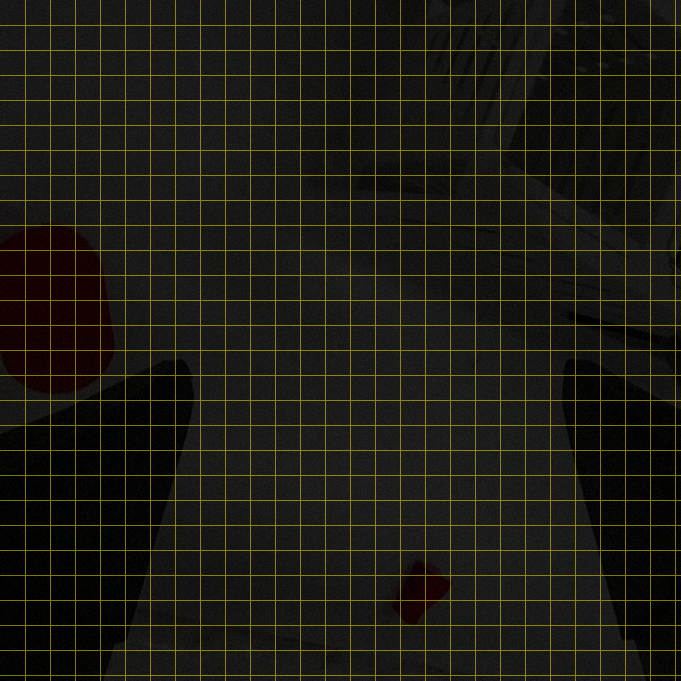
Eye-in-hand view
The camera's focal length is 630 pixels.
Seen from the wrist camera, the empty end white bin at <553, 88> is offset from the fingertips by 8.4 cm right.
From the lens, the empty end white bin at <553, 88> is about 30.9 cm away.
